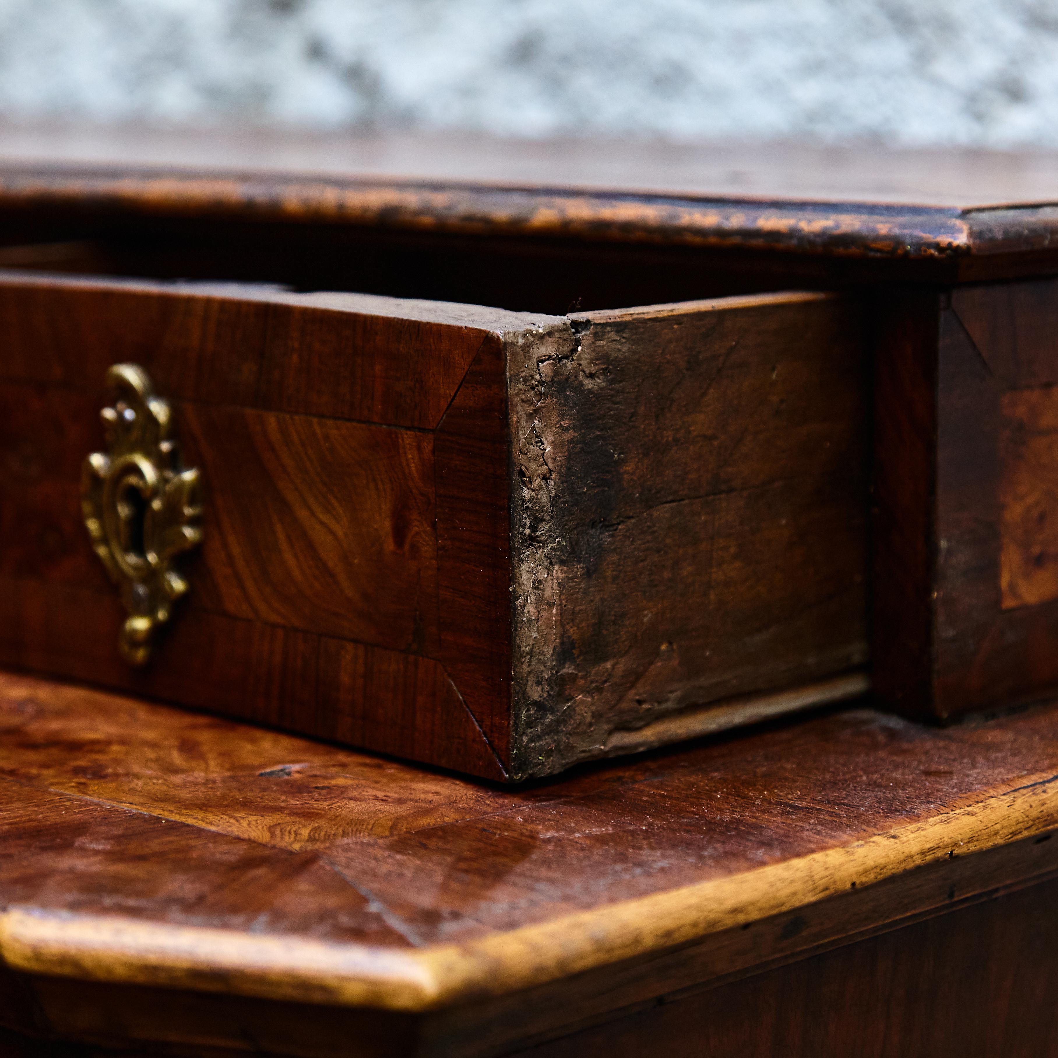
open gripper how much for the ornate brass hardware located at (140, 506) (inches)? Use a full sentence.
The breadth of the ornate brass hardware located at (140, 506) is about 1.0 in.
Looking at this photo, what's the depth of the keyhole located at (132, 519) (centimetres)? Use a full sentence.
The keyhole located at (132, 519) appears at a camera distance of 50.7 cm.
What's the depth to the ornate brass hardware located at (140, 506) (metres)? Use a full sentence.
From the lens, the ornate brass hardware located at (140, 506) is about 0.517 m away.
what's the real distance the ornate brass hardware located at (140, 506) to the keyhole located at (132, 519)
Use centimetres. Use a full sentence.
Measured point to point, the ornate brass hardware located at (140, 506) and the keyhole located at (132, 519) are 1.0 cm apart.
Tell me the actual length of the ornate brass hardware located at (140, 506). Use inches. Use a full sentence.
The real-world length of the ornate brass hardware located at (140, 506) comes to approximately 2.5 in.
